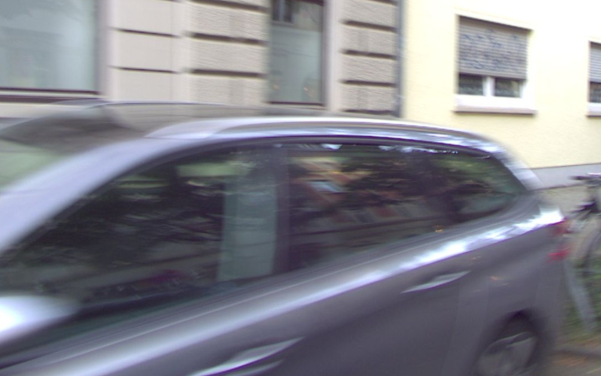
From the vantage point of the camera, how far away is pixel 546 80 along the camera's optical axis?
1062 centimetres

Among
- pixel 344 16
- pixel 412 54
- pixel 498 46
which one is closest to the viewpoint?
pixel 344 16

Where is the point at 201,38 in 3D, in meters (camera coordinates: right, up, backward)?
(-1.06, 1.55, -6.35)

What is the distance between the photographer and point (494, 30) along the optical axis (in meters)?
9.81

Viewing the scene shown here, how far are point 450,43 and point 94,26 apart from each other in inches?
209

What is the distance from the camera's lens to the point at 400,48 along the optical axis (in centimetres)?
821

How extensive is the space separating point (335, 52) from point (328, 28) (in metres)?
0.34

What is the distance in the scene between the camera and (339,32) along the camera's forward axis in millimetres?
7488

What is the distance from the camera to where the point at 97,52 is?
20.1 ft

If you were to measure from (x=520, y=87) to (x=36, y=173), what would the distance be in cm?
1038

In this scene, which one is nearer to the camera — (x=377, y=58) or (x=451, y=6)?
(x=377, y=58)

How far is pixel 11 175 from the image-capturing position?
1.65 metres

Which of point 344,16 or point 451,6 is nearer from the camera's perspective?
point 344,16

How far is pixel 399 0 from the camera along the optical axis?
808cm

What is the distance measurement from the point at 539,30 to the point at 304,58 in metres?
5.28

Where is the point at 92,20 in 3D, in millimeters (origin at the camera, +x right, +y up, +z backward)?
(-2110, 1653, -6122)

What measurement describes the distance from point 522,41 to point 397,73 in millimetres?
3502

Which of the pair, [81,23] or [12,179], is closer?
[12,179]

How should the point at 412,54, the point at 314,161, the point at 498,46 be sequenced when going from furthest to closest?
the point at 498,46
the point at 412,54
the point at 314,161

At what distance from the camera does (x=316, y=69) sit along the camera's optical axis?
7.81m

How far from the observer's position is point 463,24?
9289 millimetres

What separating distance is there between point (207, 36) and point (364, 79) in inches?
91.0

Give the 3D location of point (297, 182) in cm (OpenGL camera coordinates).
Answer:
(-1, 3, -340)
